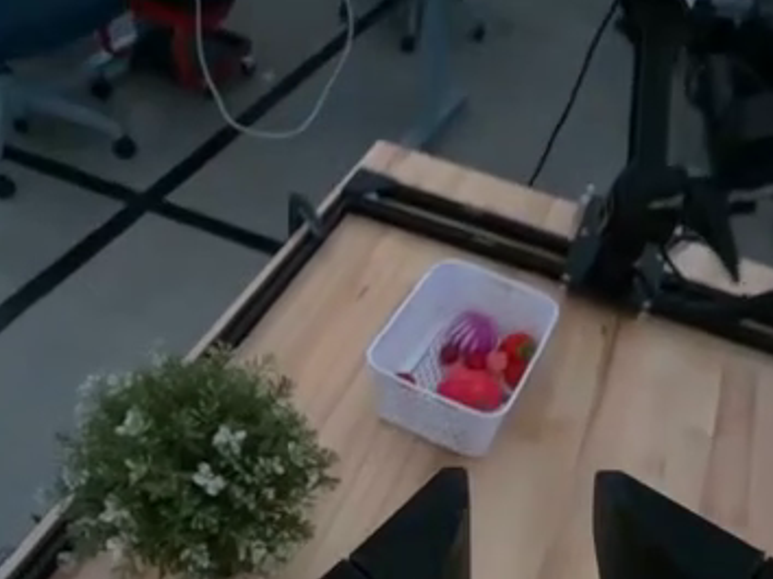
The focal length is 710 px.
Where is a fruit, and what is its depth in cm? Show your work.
Pixel: (470, 387)
Opposite edges: (445, 377), (502, 399)
Apparent span = sqrt((502 - 445)^2 + (399 - 377)^2) = 61 px
Real span ≈ 6.3 cm
Depth = focal length * real span / apparent span = 710 * 6.3 / 61 = 73.3 cm
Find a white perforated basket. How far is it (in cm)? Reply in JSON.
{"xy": [459, 289], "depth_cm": 80.9}
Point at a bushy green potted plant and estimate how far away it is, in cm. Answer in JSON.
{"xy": [197, 464], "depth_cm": 46.1}
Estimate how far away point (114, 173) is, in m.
2.239
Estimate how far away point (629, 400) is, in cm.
81.4
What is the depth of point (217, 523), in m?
0.466
